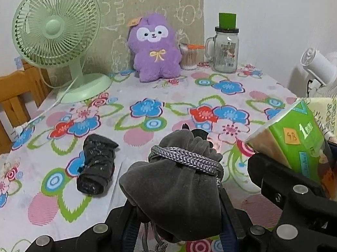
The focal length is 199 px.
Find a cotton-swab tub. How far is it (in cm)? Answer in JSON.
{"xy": [188, 56], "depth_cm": 56.8}
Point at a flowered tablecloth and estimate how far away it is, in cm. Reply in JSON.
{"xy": [142, 114], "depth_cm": 39.5}
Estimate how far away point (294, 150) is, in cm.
9.1
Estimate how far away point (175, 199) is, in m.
0.086
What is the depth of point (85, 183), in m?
0.218
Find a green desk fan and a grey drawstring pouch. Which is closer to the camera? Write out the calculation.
Green desk fan: at (58, 37), depth ≈ 32.8 cm
Grey drawstring pouch: at (177, 189), depth ≈ 8.8 cm
Compare the depths: 8.8 < 32.8
Answer: grey drawstring pouch
